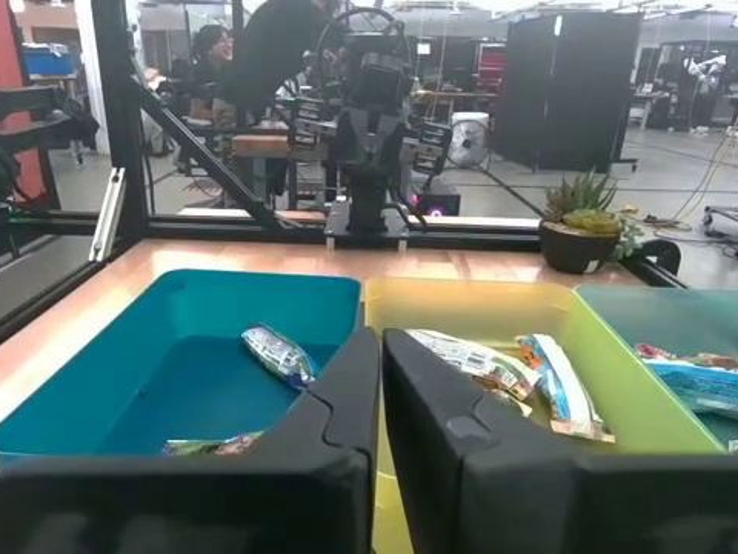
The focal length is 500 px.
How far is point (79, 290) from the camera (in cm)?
60.4
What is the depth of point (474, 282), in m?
0.47
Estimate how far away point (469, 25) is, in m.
3.92
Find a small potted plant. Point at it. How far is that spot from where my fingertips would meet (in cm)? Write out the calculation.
Where the fingertips would meet: pixel (382, 362), depth ≈ 10.9 cm
Small potted plant: pixel (586, 233), depth ≈ 63.9 cm
Ahead = object depth − fingertip depth = 63.9 − 10.9 = 53.0 cm
Right of the fingertips ≈ 31.3 cm
Down from the fingertips ≈ -7.5 cm
Straight-line distance = √(ahead² + right² + down²) = √(53.0² + 31.3² + (-7.5)²) = 62.0 cm
